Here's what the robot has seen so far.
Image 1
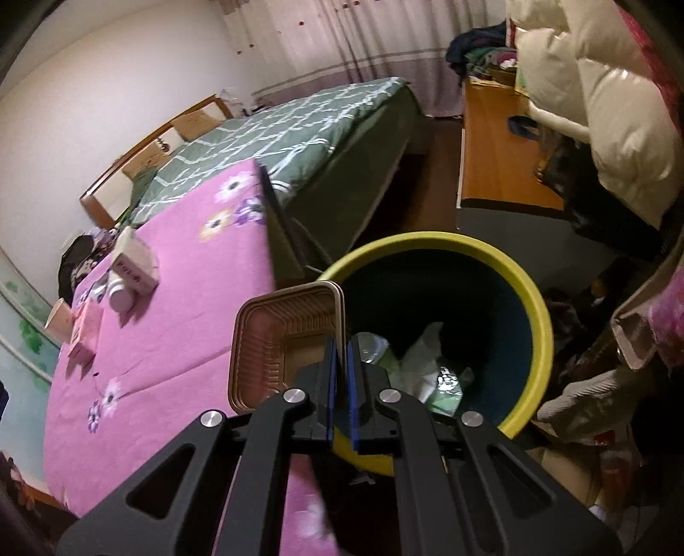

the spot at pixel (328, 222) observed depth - 866 mm
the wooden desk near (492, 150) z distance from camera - 567 mm
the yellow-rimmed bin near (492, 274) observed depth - 231 mm
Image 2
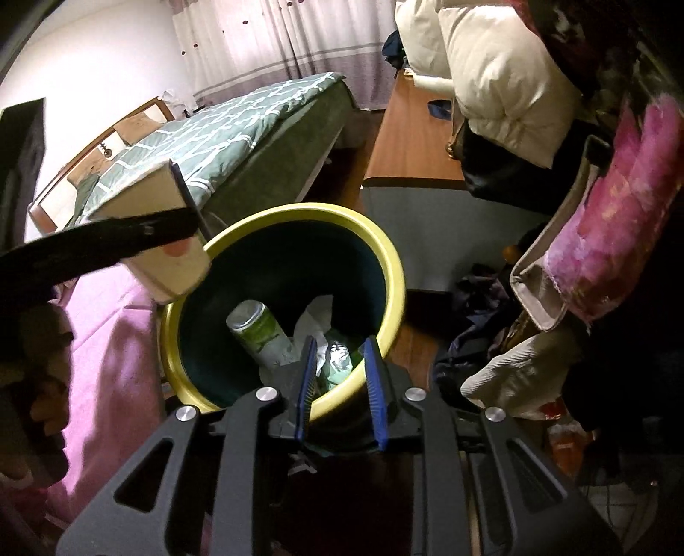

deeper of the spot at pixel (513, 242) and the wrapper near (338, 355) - The spot at pixel (513, 242)
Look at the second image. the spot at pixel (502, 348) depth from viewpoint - 487 mm
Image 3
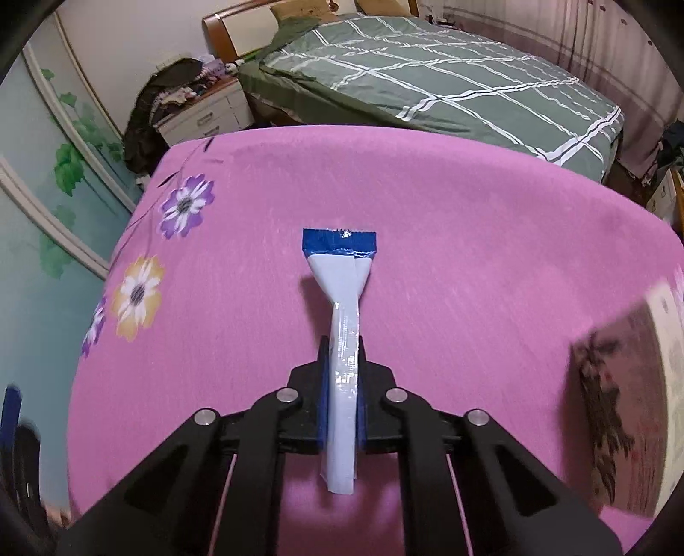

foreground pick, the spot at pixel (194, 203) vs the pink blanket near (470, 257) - The pink blanket near (470, 257)
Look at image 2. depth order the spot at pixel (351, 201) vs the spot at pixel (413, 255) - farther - The spot at pixel (351, 201)
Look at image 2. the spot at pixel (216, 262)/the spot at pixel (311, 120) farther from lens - The spot at pixel (311, 120)
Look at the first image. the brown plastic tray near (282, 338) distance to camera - 150 mm
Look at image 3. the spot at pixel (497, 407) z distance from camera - 101 mm
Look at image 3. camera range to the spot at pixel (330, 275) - 124 mm
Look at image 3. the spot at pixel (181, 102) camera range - 1071 mm
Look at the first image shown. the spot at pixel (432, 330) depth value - 335 mm
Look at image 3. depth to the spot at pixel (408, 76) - 664 mm
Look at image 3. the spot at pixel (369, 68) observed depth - 735 mm
